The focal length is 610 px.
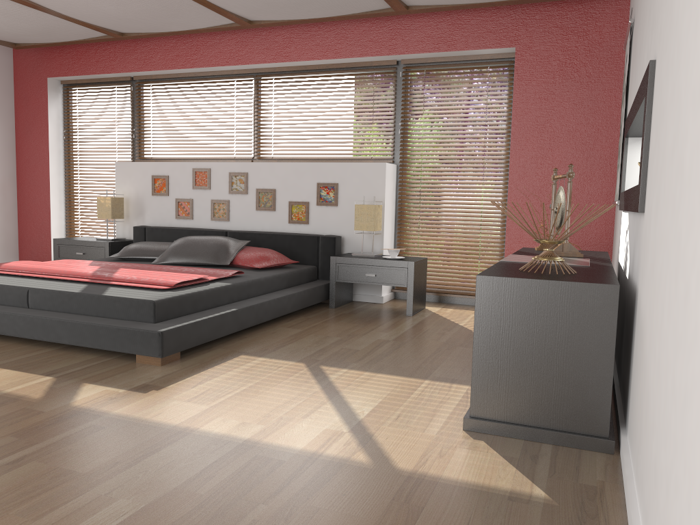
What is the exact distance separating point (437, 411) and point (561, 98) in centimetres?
308

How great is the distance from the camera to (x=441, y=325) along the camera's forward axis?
4366 mm

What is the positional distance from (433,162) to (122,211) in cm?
309

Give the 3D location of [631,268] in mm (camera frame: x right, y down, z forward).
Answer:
(1172, 24, 2526)

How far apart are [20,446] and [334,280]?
3.01 metres

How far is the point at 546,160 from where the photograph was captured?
15.5 ft

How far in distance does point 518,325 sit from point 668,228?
907mm

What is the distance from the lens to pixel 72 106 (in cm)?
667

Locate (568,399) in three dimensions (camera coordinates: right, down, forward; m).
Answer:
(0.80, 0.50, 2.22)

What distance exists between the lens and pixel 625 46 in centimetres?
414

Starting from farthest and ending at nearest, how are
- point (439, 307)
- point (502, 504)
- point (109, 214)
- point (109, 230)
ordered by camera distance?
point (109, 230), point (109, 214), point (439, 307), point (502, 504)

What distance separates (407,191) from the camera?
5.33 metres

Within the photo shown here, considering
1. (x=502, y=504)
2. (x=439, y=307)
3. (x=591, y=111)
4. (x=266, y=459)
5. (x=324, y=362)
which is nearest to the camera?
(x=502, y=504)

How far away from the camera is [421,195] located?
17.4 feet

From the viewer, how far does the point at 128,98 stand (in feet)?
20.9

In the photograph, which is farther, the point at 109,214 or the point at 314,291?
the point at 109,214

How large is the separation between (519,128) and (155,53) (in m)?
3.61

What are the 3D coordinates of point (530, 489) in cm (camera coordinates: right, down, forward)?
(56, 70, 188)

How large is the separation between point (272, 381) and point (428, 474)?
1142 millimetres

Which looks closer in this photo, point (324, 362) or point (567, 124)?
point (324, 362)

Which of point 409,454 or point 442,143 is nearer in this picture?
point 409,454

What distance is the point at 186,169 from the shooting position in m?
5.85

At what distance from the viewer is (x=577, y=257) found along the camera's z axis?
10.6 ft
